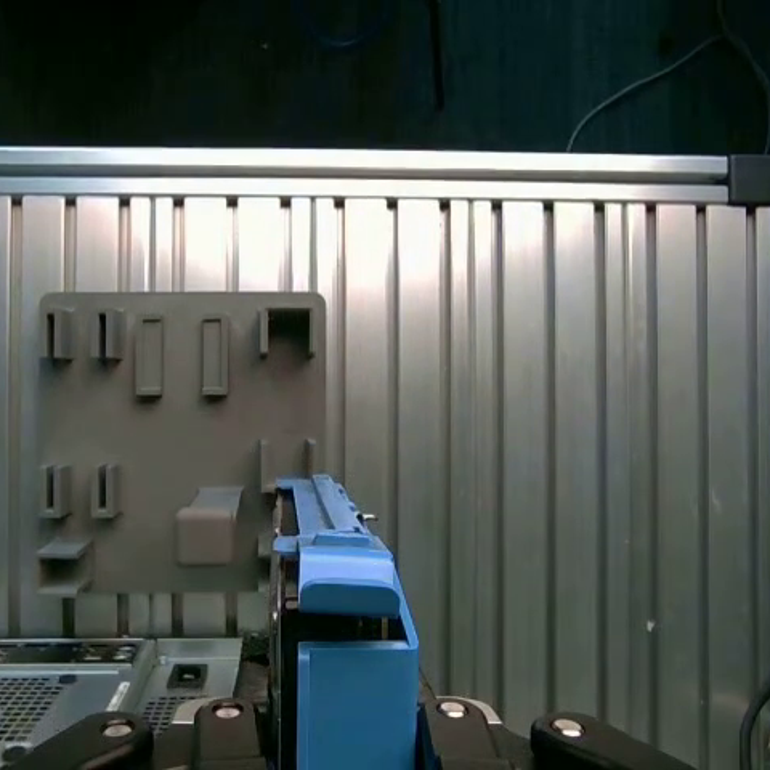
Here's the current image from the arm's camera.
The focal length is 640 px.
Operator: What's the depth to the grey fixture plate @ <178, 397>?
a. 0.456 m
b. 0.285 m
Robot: a. 0.456 m
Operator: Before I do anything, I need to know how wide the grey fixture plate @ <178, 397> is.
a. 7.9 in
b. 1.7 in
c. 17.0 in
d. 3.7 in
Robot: a. 7.9 in
